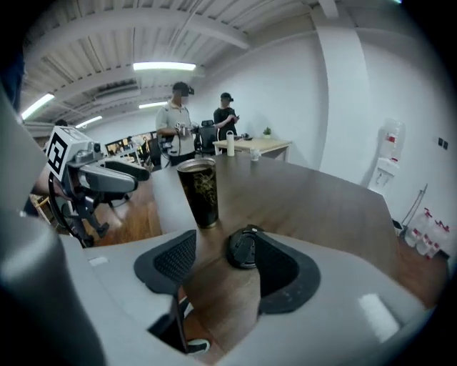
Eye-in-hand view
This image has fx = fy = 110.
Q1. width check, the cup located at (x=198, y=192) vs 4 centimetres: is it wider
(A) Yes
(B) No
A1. A

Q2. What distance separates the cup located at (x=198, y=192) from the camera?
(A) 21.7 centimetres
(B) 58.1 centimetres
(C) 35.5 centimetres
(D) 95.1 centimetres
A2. A

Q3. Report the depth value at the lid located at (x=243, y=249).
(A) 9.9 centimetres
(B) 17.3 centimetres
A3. B

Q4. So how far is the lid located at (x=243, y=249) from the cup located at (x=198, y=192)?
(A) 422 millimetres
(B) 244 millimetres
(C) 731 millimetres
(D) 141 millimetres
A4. D

